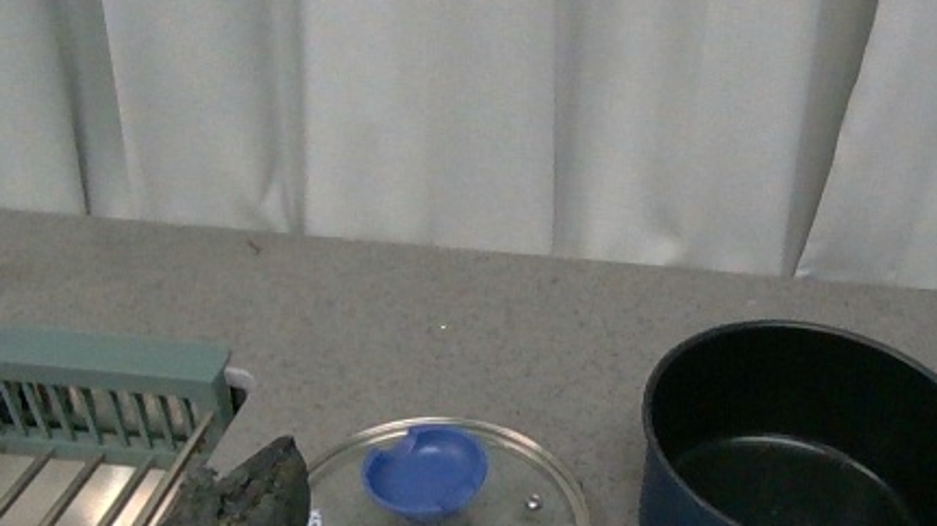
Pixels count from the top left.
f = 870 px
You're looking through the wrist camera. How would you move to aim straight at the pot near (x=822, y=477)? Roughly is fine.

right: 13 centimeters, down: 27 centimeters

